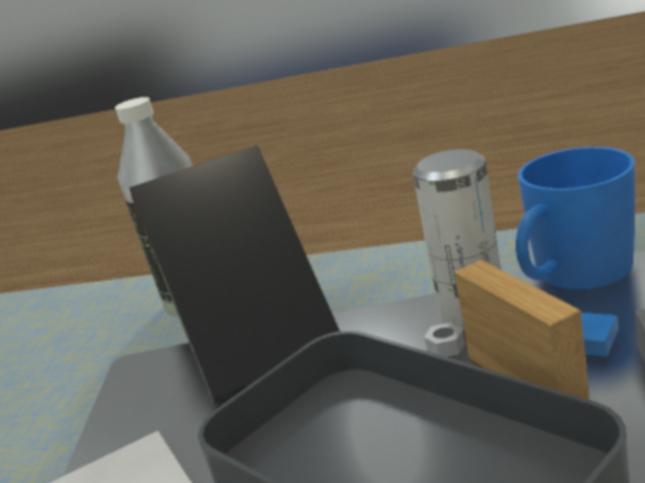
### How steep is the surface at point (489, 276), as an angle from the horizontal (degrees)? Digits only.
0

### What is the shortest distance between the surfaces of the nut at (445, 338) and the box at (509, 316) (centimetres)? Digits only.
1

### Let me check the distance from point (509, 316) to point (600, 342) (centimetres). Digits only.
8

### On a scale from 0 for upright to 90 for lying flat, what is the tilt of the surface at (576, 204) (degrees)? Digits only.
1

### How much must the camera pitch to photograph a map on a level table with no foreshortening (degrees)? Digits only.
67

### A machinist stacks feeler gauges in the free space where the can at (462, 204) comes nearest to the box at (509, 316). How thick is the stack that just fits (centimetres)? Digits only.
2

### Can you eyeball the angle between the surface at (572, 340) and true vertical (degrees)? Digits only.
0

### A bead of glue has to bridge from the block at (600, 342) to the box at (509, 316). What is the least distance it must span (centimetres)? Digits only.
3

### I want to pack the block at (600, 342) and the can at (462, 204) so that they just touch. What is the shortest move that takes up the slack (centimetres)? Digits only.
6

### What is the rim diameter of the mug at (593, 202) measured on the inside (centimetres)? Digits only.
8

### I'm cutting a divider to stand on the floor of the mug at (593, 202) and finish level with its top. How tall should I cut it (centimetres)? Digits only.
9

